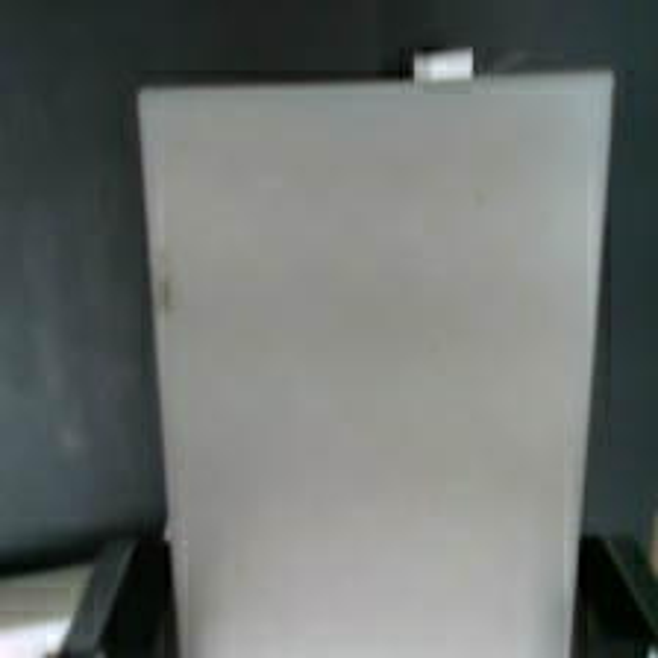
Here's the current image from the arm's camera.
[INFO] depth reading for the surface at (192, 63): 9.4 inches
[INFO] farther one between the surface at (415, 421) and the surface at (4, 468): the surface at (4, 468)
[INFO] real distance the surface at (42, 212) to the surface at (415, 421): 9.5 inches
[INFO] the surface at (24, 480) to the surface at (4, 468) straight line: 0.5 inches
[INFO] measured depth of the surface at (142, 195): 9.7 inches
